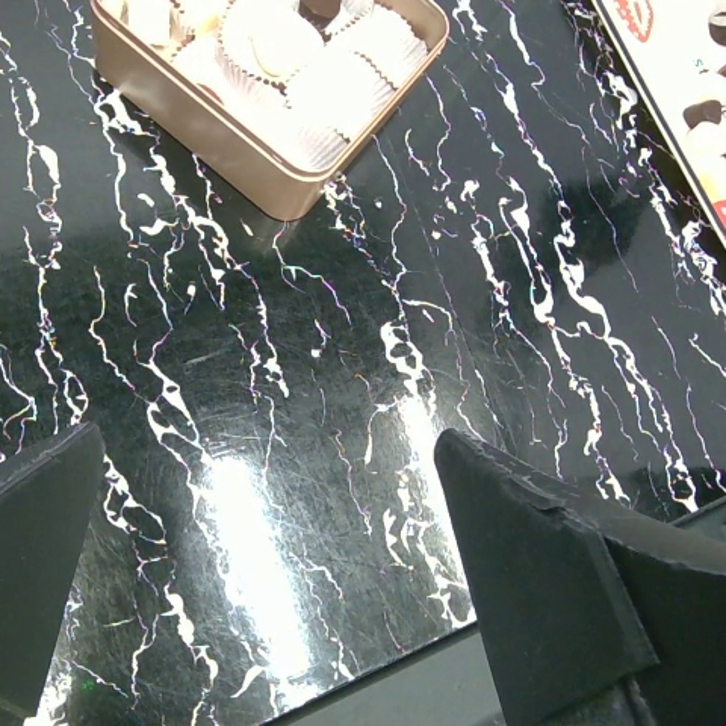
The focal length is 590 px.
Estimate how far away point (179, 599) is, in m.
0.335
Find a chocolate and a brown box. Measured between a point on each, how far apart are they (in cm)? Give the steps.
Chocolate: pixel (707, 112), depth ≈ 51.9 cm
Brown box: pixel (189, 114), depth ≈ 36.8 cm
Difference in the image plane ≈ 44.3 cm
Depth difference = 51.9 - 36.8 = 15.1 cm
Total distance = √(difference in the image plane² + depth difference²) = √(44.3² + 15.1²) = 46.8 cm
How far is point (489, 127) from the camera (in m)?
0.474
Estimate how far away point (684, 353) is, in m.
0.473
